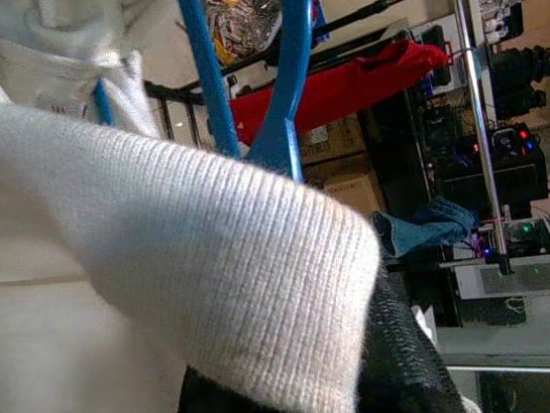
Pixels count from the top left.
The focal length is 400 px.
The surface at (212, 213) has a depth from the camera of 2.4 in.
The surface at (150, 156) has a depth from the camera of 2.5 in.
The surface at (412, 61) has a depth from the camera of 41.5 in.
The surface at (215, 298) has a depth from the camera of 2.3 in.
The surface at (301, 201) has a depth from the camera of 2.4 in.
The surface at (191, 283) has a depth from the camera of 2.4 in.
